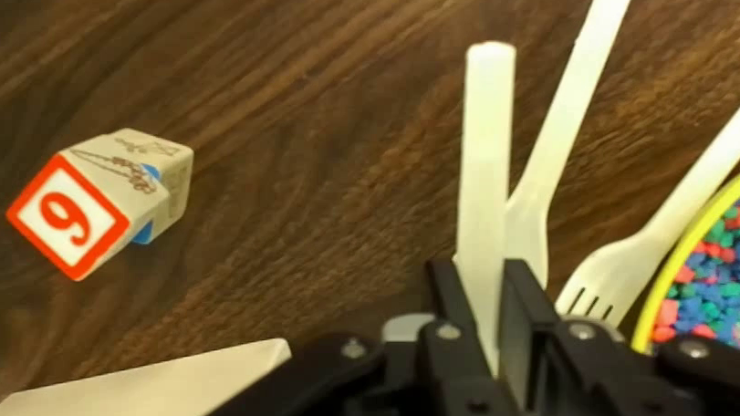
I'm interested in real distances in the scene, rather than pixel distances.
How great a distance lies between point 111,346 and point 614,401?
0.234 metres

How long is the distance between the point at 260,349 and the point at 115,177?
0.313ft

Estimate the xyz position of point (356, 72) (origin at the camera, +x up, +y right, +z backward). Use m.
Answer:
(0.048, -0.005, -0.238)

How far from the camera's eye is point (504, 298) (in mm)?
160

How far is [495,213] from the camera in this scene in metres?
0.163

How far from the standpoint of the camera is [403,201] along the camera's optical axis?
0.249 metres

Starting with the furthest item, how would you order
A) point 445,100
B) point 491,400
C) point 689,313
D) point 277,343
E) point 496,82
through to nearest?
point 277,343, point 445,100, point 689,313, point 496,82, point 491,400

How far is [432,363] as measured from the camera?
4.49 inches

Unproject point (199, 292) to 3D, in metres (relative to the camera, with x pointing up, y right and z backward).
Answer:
(-0.034, -0.069, -0.268)

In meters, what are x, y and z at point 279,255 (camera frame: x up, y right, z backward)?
(-0.019, -0.035, -0.260)

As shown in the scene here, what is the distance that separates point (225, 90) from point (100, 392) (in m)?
0.131

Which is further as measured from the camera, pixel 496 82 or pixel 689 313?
pixel 689 313

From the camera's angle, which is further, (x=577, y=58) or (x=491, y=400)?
(x=577, y=58)

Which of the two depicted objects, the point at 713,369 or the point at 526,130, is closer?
the point at 713,369

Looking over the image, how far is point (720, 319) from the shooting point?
0.216 m

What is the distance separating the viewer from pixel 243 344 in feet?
0.892

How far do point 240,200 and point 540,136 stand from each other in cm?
11.2

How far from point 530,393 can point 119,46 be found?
0.190 m

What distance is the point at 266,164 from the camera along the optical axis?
0.250 meters

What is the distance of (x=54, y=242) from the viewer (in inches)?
7.91

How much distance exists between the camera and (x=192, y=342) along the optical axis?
274mm

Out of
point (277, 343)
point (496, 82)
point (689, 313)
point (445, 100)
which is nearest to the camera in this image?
point (496, 82)

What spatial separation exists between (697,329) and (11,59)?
10.17 inches
